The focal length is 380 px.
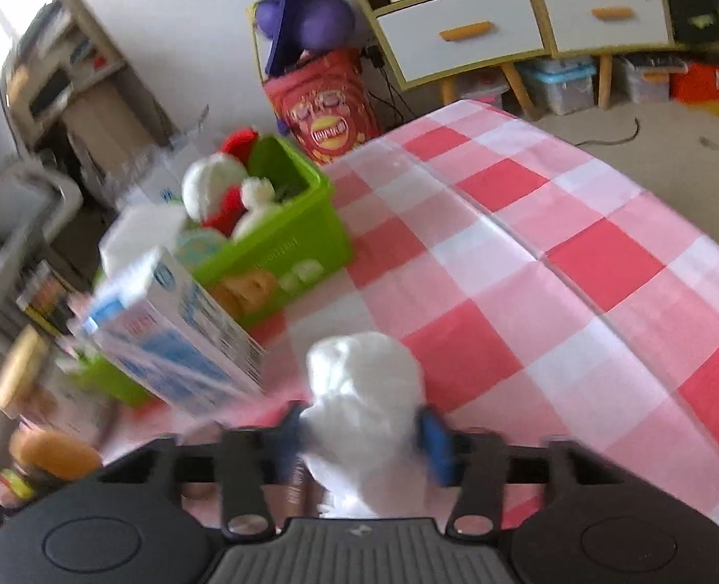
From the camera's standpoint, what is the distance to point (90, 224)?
1.467 m

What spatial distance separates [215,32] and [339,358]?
1.239m

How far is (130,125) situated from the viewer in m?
1.119

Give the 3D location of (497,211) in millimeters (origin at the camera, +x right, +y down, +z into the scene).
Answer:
(95, -57, 251)

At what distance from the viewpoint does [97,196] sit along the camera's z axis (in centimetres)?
104.1

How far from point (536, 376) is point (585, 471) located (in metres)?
0.100

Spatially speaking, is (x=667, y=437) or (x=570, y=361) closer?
(x=667, y=437)

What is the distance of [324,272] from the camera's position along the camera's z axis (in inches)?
10.87

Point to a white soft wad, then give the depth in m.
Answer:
(364, 392), 0.124 m

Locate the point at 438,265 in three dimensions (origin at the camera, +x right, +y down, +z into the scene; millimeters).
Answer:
(50, -17, 239)

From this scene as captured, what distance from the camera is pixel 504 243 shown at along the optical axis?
228mm

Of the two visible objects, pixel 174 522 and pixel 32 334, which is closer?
pixel 174 522

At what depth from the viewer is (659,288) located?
0.524 feet

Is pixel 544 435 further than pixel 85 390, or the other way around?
pixel 85 390

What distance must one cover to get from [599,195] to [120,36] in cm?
143.9

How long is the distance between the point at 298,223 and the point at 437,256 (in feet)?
0.304

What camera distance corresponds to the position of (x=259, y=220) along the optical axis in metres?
0.294

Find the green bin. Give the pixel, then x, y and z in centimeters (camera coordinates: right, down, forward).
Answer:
(295, 243), at (-4.2, -3.3, 25.2)

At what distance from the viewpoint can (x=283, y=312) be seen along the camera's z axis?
27.2 cm

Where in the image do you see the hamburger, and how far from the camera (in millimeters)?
(50, 455), 148 millimeters
